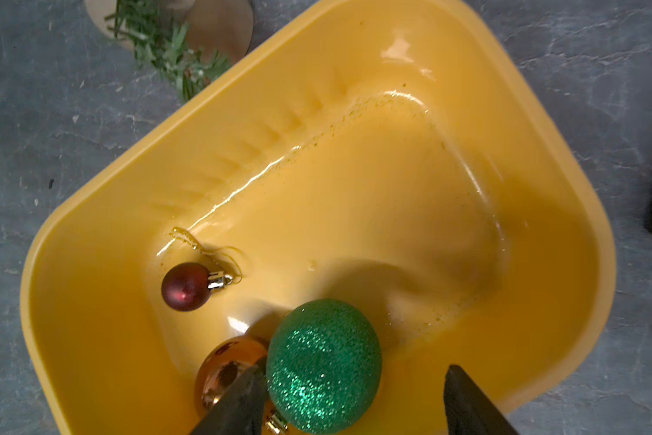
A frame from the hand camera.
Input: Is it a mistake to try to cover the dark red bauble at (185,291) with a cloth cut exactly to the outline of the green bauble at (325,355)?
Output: no
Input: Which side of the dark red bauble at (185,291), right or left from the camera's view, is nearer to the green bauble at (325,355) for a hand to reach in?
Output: right
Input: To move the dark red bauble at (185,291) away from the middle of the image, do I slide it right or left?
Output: left
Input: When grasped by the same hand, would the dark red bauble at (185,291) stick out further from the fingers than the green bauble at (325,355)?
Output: no
